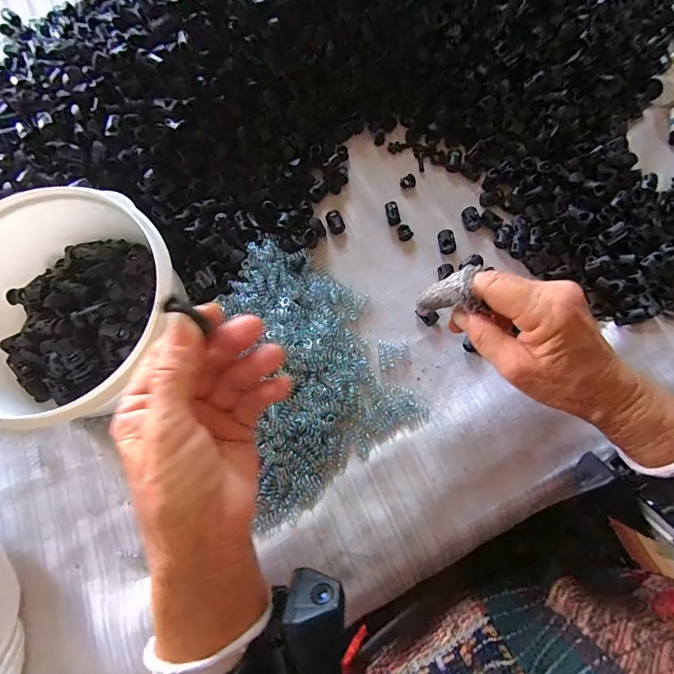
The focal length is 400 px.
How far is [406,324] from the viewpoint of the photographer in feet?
1.124

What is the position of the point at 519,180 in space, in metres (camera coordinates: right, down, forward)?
(0.169, -0.145, 0.370)

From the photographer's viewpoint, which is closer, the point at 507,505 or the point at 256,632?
the point at 256,632

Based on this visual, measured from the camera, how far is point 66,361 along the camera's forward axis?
10.91 inches

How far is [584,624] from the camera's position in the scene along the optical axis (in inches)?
8.94

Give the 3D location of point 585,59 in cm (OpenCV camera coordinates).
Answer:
(22.2, -24.8, 35.8)

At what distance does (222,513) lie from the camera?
0.637ft

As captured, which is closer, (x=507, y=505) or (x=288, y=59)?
(x=507, y=505)

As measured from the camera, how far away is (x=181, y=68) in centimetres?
31.7

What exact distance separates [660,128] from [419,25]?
0.834 feet

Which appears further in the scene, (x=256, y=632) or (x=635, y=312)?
(x=635, y=312)

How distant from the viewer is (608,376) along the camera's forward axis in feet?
0.767

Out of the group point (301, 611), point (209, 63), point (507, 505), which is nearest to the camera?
point (301, 611)

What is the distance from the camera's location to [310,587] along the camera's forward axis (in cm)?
21.4

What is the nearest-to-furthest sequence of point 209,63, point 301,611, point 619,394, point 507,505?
1. point 301,611
2. point 619,394
3. point 507,505
4. point 209,63

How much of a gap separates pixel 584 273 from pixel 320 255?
228 millimetres

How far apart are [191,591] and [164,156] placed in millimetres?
310

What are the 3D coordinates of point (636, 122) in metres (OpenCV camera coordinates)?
(0.291, -0.208, 0.389)

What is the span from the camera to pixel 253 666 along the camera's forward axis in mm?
211

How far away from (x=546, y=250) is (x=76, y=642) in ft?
1.550

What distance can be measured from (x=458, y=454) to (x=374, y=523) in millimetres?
80

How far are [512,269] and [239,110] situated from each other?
27.9cm

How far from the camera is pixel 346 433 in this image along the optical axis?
310 millimetres
